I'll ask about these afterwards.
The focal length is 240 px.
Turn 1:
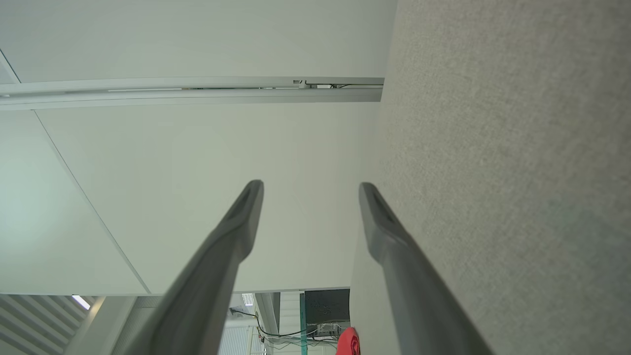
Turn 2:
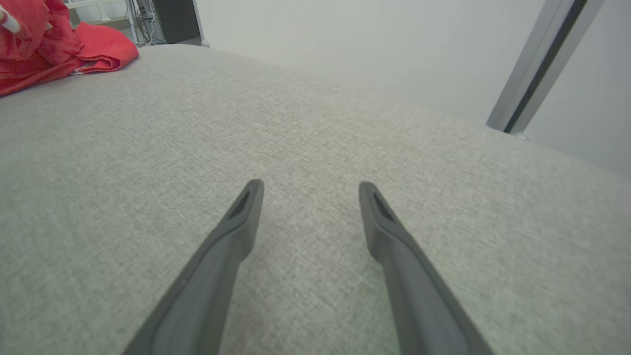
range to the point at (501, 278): 9.3 cm
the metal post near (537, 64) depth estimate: 37.5 cm
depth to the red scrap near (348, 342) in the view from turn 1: 55.6 cm
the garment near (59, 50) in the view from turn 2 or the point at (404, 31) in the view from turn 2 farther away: The point at (404, 31) in the view from turn 2
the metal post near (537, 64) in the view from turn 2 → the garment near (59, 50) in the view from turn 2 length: 67.2 cm
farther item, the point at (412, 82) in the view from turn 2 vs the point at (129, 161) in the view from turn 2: The point at (412, 82) in the view from turn 2
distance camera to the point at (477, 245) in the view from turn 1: 16.0 cm
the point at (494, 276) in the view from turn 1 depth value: 14.7 cm
